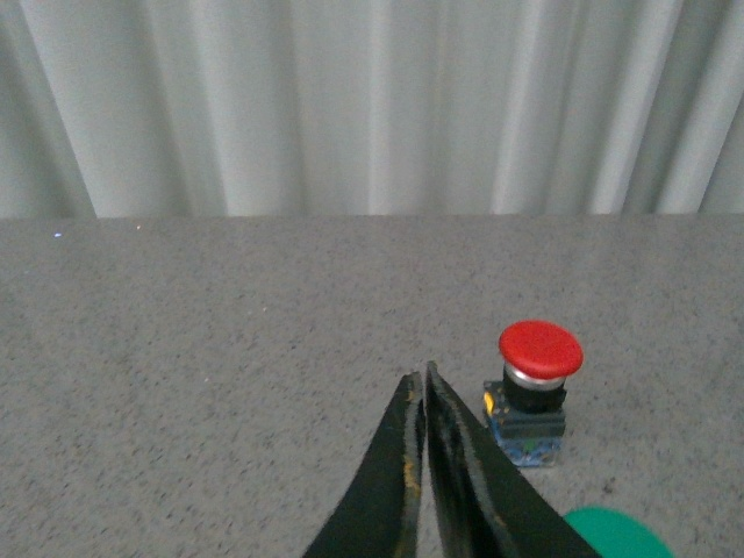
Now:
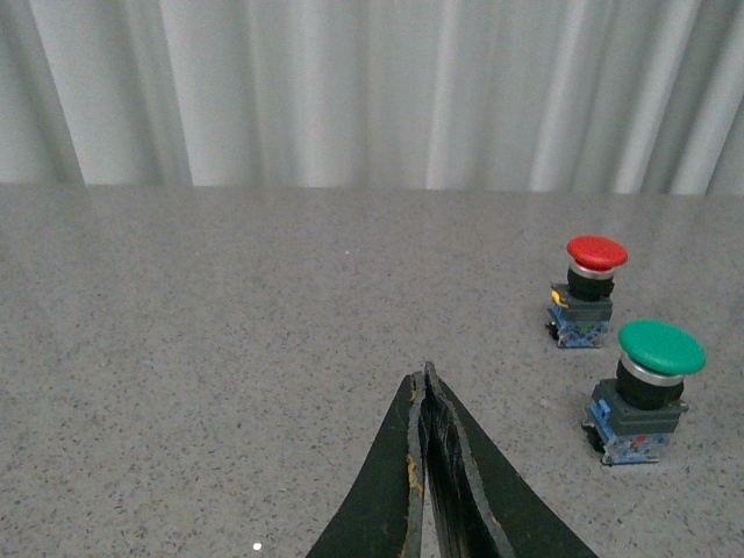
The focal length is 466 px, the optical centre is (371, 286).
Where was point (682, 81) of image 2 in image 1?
[668, 83]
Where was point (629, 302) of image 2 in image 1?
[598, 378]
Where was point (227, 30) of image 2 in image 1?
[119, 33]
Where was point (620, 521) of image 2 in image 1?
out of view
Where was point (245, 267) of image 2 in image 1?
[121, 334]
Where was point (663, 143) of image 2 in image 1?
[647, 155]
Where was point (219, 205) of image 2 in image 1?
[123, 240]
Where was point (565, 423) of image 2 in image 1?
out of view
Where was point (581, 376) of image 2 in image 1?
hidden
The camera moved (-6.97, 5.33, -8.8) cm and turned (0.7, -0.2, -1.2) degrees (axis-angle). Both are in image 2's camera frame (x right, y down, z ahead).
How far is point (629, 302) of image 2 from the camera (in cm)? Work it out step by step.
Match in image 1: (598, 378)
Lens distortion: small
Corrected for the turn = (598, 378) rotated by (-0.7, 0.2, 1.2) degrees = (599, 389)
Disparity in y = 389 − 302 = 87 px
Pixels from centre = 389 − 286 = 103 px
Depth = (focal length × move down − pixels from centre × move ahead) ÷ disparity = (466 × 5.33 − 103 × (-8.8)) ÷ 87 = (2483.78 − (-906.4)) ÷ 87 = 3390.18 ÷ 87 = 39.0 cm
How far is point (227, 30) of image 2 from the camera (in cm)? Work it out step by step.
Match in image 1: (119, 33)
Lens distortion: small
Corrected for the turn = (119, 33) rotated by (-0.7, 0.2, 1.2) degrees = (128, 36)
Disparity in x = 128 − 227 = -99 px
Pixels from centre = 128 − 371 = -243 px
Depth = (focal length × move right − pixels from centre × move ahead) ÷ disparity = (466 × (-6.97) − (-243) × (-8.8)) ÷ (-99) = (-3248.02 − 2138.4) ÷ (-99) = -5386.42 ÷ (-99) = 54.4 cm
